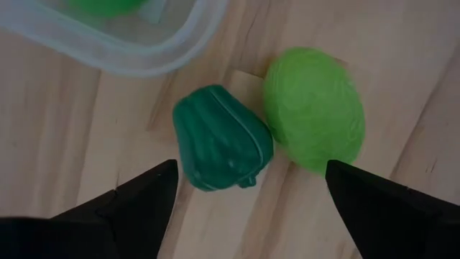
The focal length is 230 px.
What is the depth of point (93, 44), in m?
0.064
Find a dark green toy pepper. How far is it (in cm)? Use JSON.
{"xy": [224, 136], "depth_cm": 10.9}
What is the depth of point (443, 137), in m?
0.167
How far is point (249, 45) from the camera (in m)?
0.134
